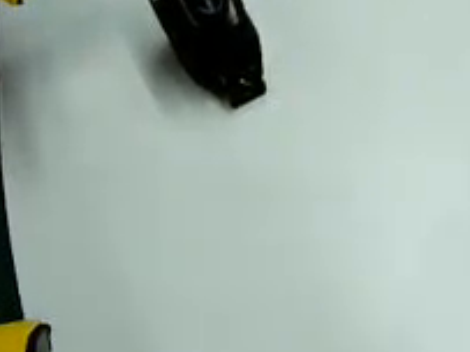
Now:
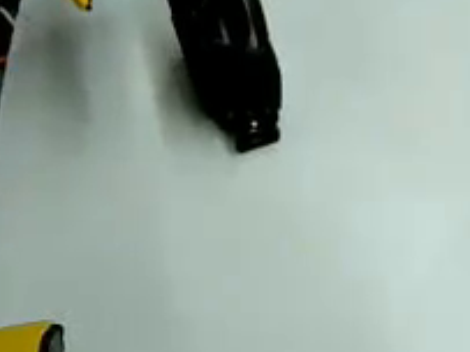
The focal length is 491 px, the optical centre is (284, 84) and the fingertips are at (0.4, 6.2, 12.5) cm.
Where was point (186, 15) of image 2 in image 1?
out of view
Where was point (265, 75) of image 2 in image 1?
[245, 40]
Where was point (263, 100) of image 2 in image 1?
[247, 60]
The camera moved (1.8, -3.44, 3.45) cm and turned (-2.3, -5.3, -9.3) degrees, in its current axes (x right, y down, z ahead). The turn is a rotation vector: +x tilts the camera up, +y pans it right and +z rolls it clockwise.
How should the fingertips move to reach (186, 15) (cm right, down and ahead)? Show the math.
Same point in image 1: out of view, so can't triangulate
Depth: about 23.1 cm
Right of the camera = (x - centre x) * depth / focal length = (186 - 284) * 23.1 / 491 = -4.6 cm
Down from the camera = (y - centre y) * depth / focal length = (15 - 84) * 23.1 / 491 = -3.2 cm
From the fingertips = (right, down, depth) - fingertips = (-4.6, -3.2, 23.1) - (0.4, 6.2, 12.5) = (-5.0, -9.4, 10.6) cm
Between the fingers? no
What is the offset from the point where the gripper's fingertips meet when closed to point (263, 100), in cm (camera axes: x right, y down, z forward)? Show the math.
Same point in image 1: (247, 60)
Lens distortion: small
Without the rotation = (247, 60) rotated by (2.3, 5.3, 9.3) degrees = (298, 38)
Parallax in y = 38 - 100 = -62 px
Pixels from centre = 38 - 84 = -46 px
Depth = (focal length * move down - pixels from centre * move ahead) / parallax = (491 * (-3.44) - (-46) * 3.45) / (-62) = (-1689.04 - (-158.7)) / (-62) = -1530.34 / (-62) = 24.7 cm
Right of the camera = (x - centre x) * depth / focal length = (263 - 284) * 24.7 / 491 = -1.1 cm
Down from the camera = (y - centre y) * depth / focal length = (100 - 84) * 24.7 / 491 = 0.8 cm
From the fingertips = (right, down, depth) - fingertips = (-1.1, 0.8, 24.7) - (0.4, 6.2, 12.5) = (-1.5, -5.4, 12.2) cm
Between the fingers? no
